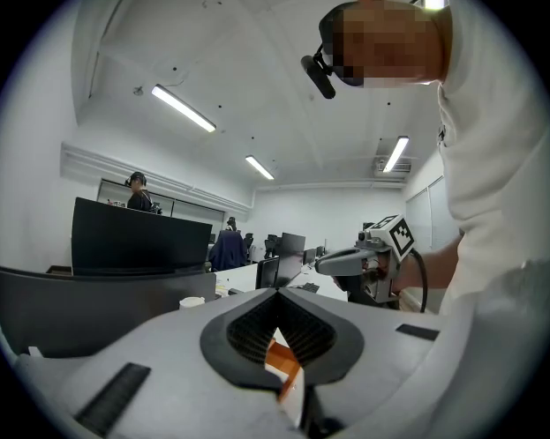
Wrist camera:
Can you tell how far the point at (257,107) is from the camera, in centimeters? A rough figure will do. 209 cm
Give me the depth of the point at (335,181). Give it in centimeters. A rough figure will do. 359 cm
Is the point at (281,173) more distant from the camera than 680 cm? no
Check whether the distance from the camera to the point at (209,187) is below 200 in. yes
